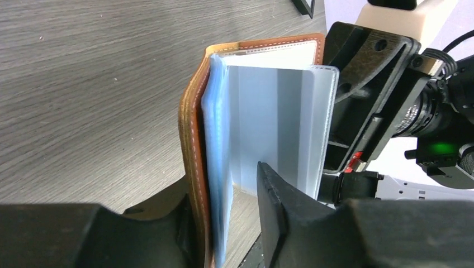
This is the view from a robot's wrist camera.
right of the claw: the brown leather at [192, 125]?
no
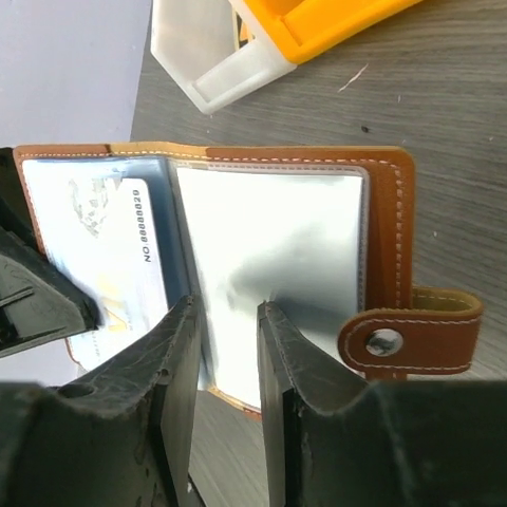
right of the claw: the card holder at [407, 335]?
yes
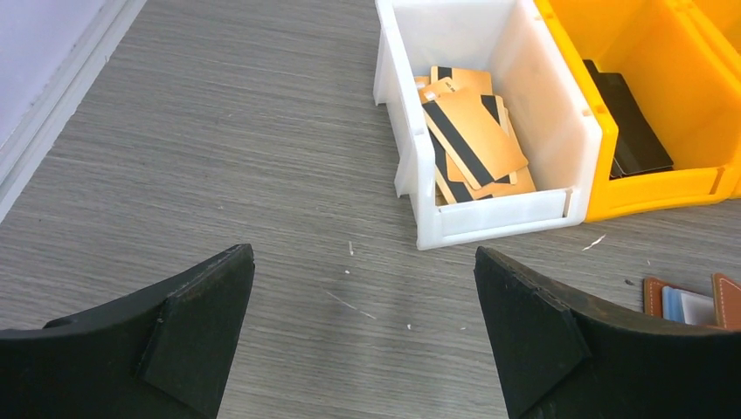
right of the claw: the brown leather at [726, 290]?
yes
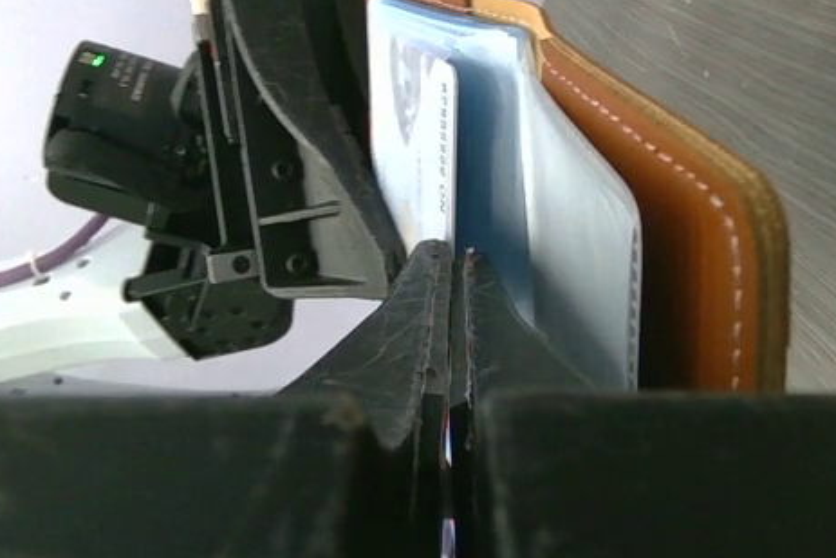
right of the claw: the brown leather at [710, 208]?
yes
